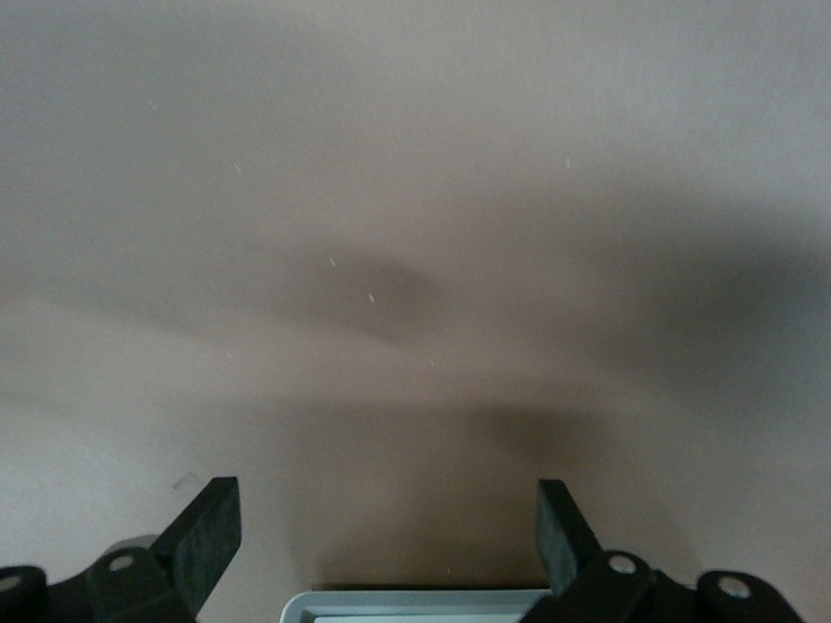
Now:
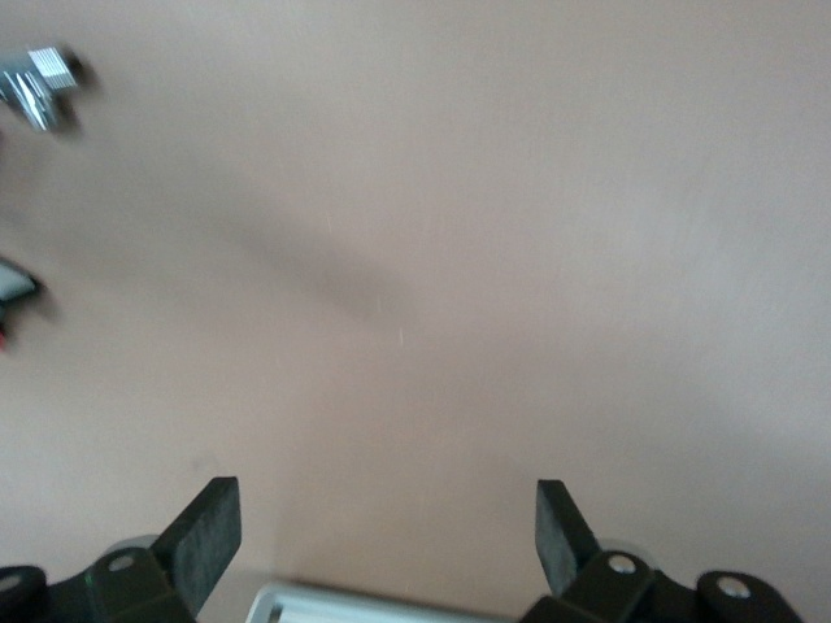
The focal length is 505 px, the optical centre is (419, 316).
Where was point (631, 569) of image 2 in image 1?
on the gripper
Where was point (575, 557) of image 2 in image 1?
on the gripper
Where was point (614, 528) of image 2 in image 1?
[680, 472]
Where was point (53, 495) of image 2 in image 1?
[40, 534]
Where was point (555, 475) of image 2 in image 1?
[598, 425]
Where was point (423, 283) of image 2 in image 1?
[384, 221]
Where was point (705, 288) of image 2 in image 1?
[777, 151]
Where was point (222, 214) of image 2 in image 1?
[103, 184]
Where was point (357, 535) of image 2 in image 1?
[378, 524]
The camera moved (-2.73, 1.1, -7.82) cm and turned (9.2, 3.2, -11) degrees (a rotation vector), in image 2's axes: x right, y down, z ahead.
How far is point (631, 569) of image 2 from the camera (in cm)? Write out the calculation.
Match in image 1: it moves with the camera, so can't triangulate
Depth by eye ~ 10.2 cm
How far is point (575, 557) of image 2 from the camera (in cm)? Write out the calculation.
Match in image 1: it moves with the camera, so can't triangulate
Depth by eye ~ 11.5 cm
